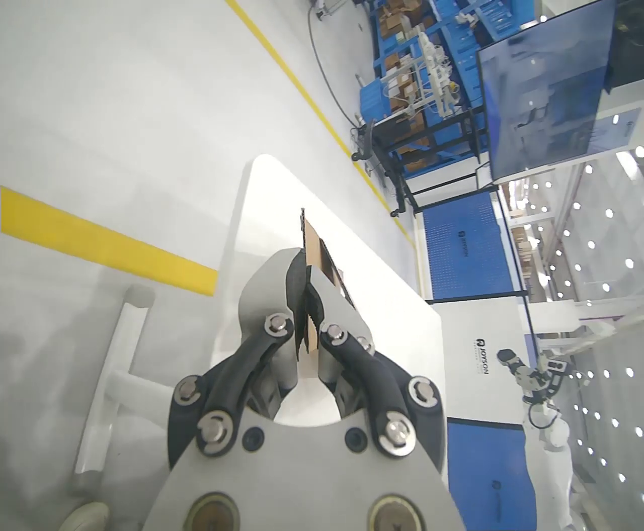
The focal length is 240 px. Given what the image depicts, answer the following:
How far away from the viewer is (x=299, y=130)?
1504mm

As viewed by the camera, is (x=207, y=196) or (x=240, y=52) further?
(x=240, y=52)

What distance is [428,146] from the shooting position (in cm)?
265.6

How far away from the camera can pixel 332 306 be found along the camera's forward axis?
0.350ft

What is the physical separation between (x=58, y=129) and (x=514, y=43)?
2.342 m

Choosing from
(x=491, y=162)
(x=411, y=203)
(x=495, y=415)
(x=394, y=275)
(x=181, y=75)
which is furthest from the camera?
(x=411, y=203)

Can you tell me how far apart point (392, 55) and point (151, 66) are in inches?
155.67

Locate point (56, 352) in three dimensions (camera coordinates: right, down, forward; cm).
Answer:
(-56.5, 18.6, 50.0)

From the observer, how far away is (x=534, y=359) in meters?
2.514

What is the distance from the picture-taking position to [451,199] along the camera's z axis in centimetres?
358.7

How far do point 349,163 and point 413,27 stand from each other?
11.929ft

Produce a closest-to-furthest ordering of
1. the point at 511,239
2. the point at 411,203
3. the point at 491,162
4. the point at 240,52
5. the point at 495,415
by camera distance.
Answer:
1. the point at 240,52
2. the point at 491,162
3. the point at 495,415
4. the point at 511,239
5. the point at 411,203

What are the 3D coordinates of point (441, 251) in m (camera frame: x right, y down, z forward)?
(1.949, -0.274, 3.465)

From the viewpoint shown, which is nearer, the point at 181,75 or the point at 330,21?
the point at 181,75

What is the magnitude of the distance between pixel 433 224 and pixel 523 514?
354.6 centimetres

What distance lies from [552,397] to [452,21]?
177.04 inches

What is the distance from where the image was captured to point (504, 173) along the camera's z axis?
2318 millimetres

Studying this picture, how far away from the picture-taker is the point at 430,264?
351.3 centimetres

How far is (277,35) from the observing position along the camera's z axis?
4.912 feet

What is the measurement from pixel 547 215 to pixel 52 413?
5936 mm

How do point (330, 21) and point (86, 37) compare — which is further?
point (330, 21)

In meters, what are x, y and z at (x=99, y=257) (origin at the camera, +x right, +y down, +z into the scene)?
(-0.544, -0.032, 0.605)

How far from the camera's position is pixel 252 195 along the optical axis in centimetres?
22.9
